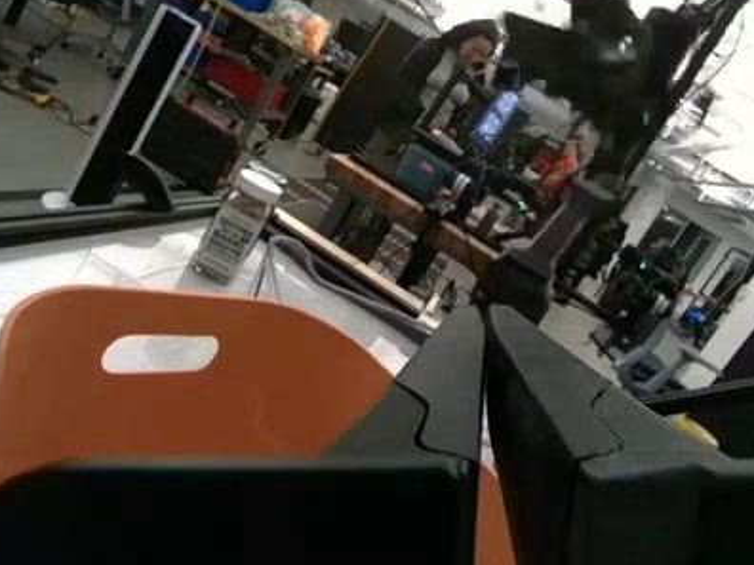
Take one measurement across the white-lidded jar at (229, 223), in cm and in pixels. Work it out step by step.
Physical size ~ 4.8 cm
Edges: (215, 215), (256, 238)
Size in pixels = sqrt((256 - 215)**2 + (238 - 215)**2) = 47 px
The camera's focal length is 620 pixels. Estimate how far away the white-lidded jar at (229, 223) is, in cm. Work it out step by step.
Distance from the camera = focal length * physical size / size in pixels = 620 * 4.8 / 47 = 63.3 cm
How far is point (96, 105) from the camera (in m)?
3.795
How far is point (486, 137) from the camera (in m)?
3.315
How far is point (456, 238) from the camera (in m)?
1.773
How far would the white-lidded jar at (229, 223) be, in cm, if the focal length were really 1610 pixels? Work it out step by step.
Distance from the camera = focal length * physical size / size in pixels = 1610 * 4.8 / 47 = 164.4 cm
